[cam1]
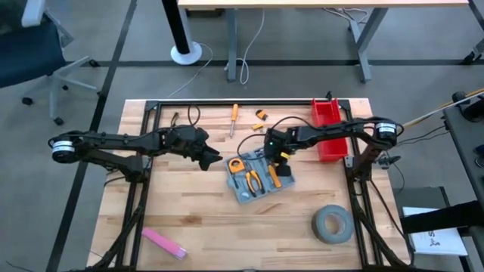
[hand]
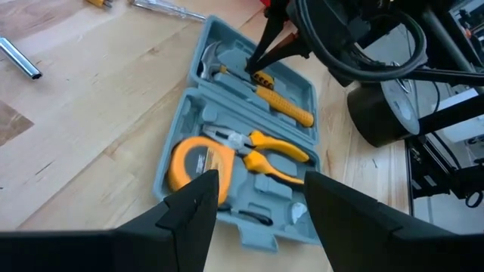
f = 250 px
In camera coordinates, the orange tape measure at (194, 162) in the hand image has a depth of 22 cm.
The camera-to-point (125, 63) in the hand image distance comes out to 25 cm.
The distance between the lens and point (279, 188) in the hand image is 27 cm.
